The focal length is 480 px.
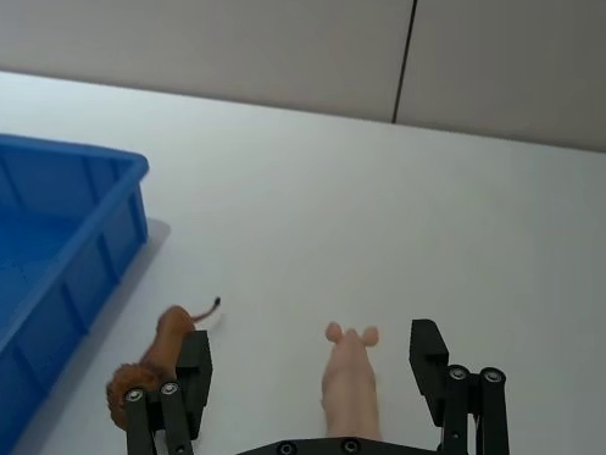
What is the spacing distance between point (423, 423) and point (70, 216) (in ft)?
1.043

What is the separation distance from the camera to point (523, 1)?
0.459 meters

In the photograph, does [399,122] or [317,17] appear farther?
[399,122]

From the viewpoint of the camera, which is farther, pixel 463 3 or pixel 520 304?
pixel 463 3

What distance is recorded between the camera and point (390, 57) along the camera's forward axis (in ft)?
1.712

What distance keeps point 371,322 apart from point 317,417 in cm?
8.1

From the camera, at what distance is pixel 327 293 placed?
0.359 meters

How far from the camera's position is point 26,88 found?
58.9 centimetres

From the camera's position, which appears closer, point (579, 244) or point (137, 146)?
point (579, 244)

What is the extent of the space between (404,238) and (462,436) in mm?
284

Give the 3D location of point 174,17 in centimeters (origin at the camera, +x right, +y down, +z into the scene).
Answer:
(-14.7, -24.1, 54.1)

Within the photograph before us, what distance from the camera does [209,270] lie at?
1.218 ft

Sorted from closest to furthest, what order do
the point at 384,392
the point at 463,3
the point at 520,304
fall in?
the point at 384,392
the point at 520,304
the point at 463,3

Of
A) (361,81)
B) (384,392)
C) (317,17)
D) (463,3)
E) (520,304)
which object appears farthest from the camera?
(361,81)

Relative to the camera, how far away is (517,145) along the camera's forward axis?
0.538m

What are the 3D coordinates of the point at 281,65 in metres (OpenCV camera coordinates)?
(-0.025, -0.188, 0.552)

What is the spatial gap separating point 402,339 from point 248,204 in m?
0.185

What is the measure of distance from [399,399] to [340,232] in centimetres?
15.5

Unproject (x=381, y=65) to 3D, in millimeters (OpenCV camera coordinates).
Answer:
(87, -180, 529)

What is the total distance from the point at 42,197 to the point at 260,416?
26.0cm

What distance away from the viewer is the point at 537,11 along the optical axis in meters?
0.462

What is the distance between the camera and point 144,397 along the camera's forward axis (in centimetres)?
14.4

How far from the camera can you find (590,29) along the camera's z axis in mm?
462
